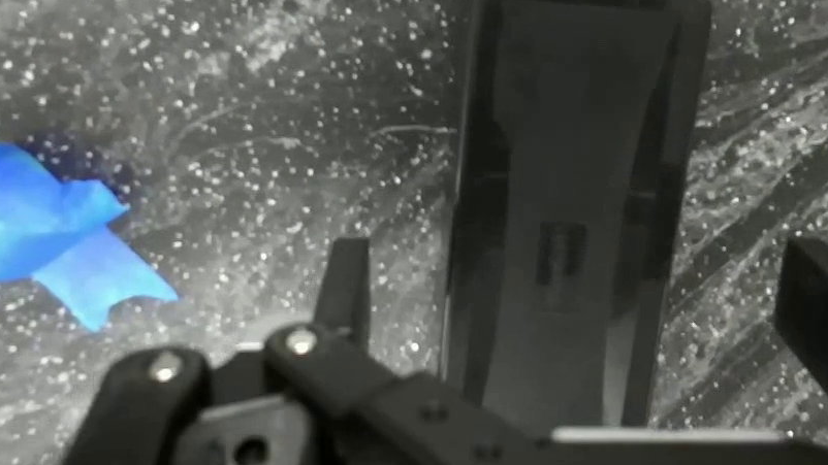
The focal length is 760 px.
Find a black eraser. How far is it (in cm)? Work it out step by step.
Position in the image: (579, 159)
Endpoints: (456, 189), (678, 218)
Span in the image = sqrt((678 - 456)^2 + (218 - 189)^2) = 224 px
True span ≈ 5.5 cm
Distance from the camera = focal length * true span / span in the image = 760 * 5.5 / 224 = 18.7 cm
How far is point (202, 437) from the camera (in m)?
0.10
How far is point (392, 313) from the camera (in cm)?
19.4
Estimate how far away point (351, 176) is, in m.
0.19
